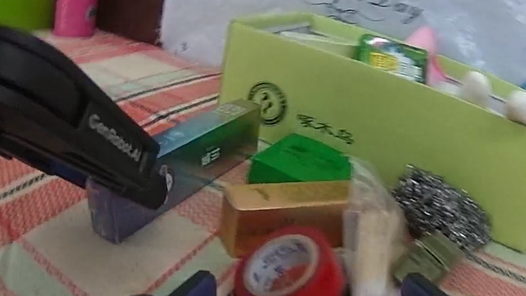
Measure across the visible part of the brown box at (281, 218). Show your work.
True size ≈ 6.6 cm
Endpoints: (220, 221), (342, 216)
Size in pixels = √((342 − 220)² + (221 − 216)²) = 122 px
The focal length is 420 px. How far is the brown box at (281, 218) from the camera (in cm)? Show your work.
Distance from the camera = focal length × true size / size in pixels = 420 × 6.6 / 122 = 22.7 cm
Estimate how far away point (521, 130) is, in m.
0.246
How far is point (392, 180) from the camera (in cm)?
30.2
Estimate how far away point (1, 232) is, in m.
0.180
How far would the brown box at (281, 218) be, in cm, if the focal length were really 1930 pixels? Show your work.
Distance from the camera = focal length × true size / size in pixels = 1930 × 6.6 / 122 = 104.4 cm
